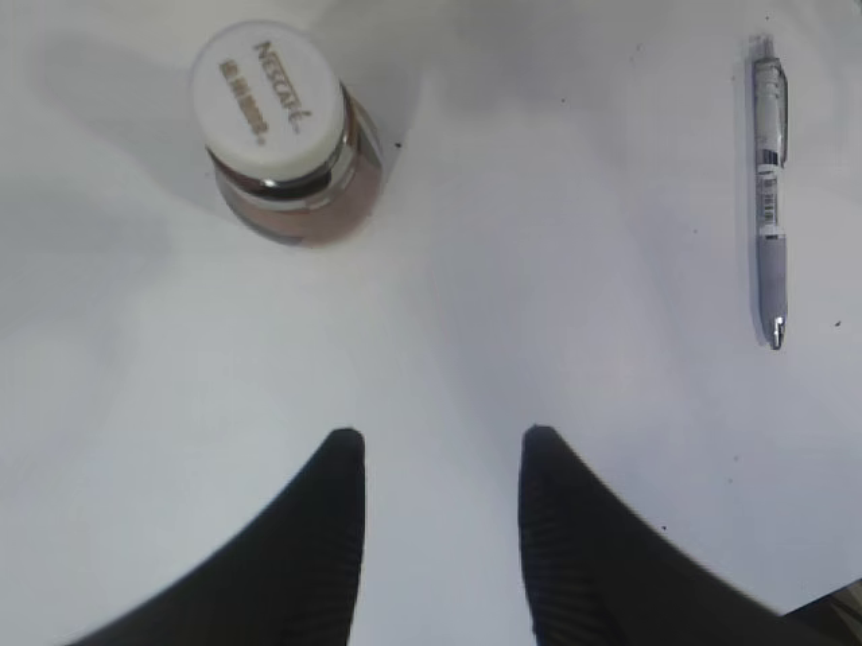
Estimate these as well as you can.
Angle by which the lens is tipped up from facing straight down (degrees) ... 8
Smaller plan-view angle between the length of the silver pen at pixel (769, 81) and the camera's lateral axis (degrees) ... 88
